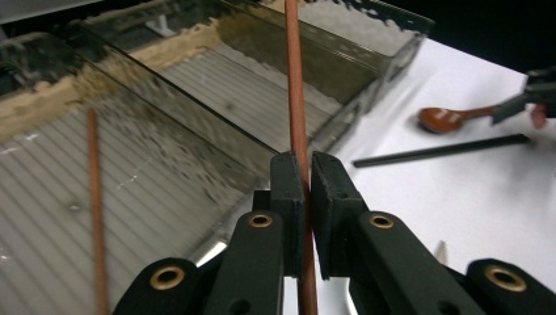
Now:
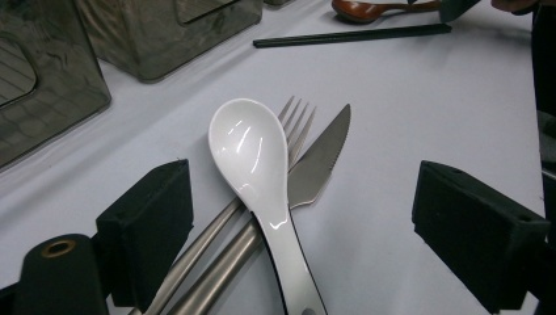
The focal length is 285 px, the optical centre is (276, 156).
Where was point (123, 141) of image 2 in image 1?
hidden
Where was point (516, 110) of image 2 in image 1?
out of view
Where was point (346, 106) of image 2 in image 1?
[441, 244]
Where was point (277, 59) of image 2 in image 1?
[375, 182]
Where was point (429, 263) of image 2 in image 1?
out of view
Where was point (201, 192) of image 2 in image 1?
out of view
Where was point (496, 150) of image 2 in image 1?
out of view
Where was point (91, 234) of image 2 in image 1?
out of view
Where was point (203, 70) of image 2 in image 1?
hidden
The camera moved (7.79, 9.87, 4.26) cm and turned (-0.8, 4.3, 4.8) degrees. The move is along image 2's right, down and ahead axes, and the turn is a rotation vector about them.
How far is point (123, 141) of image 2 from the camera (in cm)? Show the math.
In image 1: hidden, so can't triangulate
Depth by eye ≈ 16.8 cm
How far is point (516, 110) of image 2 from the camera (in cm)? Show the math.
In image 1: out of view, so can't triangulate
Depth by eye ≈ 23.9 cm
